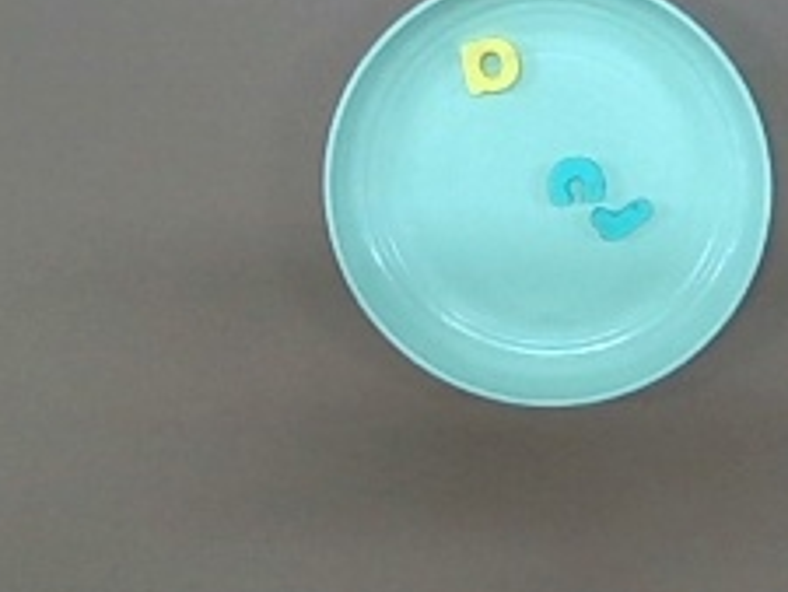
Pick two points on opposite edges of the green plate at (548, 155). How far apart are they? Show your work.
Actual size: about 19.5 cm
Edges: (327, 187), (768, 187)
Size in pixels = 768 - 327 = 441 px
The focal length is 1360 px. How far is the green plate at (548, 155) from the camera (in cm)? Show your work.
Depth = focal length * actual size / size in pixels = 1360 * 19.5 / 441 = 60.1 cm
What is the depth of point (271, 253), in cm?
63.3
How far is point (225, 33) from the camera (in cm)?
61.5
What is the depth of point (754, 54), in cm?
61.2
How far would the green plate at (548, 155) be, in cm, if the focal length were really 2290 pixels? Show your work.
Depth = focal length * actual size / size in pixels = 2290 * 19.5 / 441 = 101.3 cm
